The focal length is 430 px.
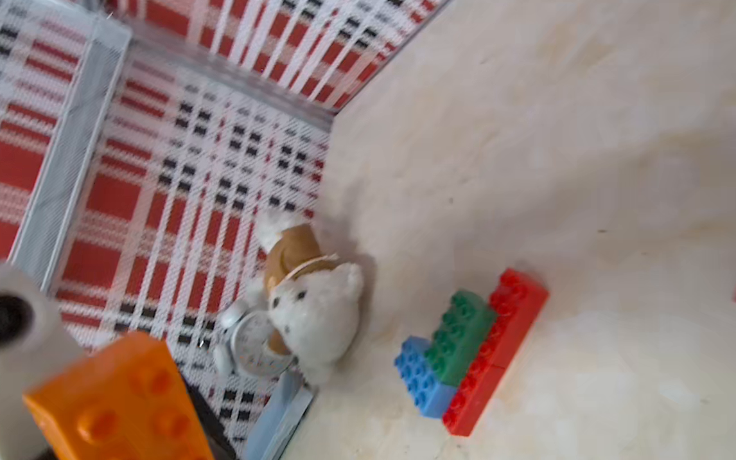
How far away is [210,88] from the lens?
0.88m

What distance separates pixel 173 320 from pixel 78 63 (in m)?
0.43

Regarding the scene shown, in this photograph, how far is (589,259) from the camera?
0.951ft

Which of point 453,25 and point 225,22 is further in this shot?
point 225,22

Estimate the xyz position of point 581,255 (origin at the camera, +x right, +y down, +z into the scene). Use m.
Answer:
(0.149, 0.017, 0.297)

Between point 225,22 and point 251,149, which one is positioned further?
point 251,149

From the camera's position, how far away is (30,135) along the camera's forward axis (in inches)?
26.93

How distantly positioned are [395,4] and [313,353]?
508 mm

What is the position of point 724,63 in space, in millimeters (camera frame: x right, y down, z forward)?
(207, -89, 253)

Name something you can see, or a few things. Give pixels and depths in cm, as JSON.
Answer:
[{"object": "orange brick", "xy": [125, 414], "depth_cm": 11.6}]

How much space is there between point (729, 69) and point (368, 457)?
0.43m

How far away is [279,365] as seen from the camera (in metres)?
0.69

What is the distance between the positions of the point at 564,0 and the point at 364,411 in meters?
0.43

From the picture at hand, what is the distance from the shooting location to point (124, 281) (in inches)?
29.77

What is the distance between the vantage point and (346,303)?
0.54 meters

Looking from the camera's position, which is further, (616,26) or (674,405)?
(616,26)

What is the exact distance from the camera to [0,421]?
16.8 cm

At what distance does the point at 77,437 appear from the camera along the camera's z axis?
0.357 ft
